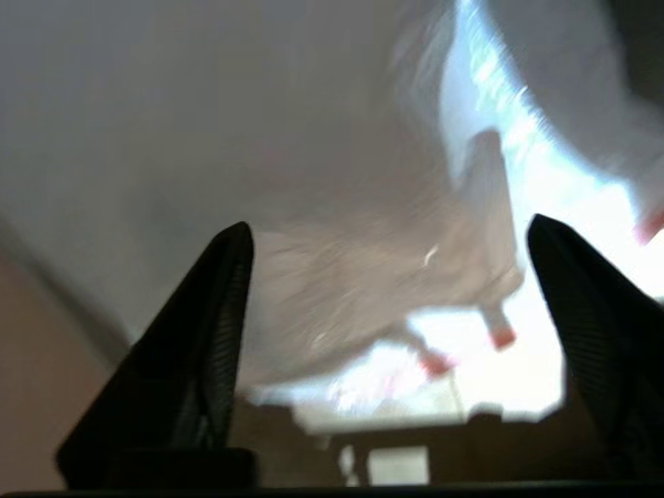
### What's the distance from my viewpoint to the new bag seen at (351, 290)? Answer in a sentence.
It's 43.6 cm away.

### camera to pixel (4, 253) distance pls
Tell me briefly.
Roughly 40.7 cm from the viewpoint.

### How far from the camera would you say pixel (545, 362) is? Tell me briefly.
43.8 cm.

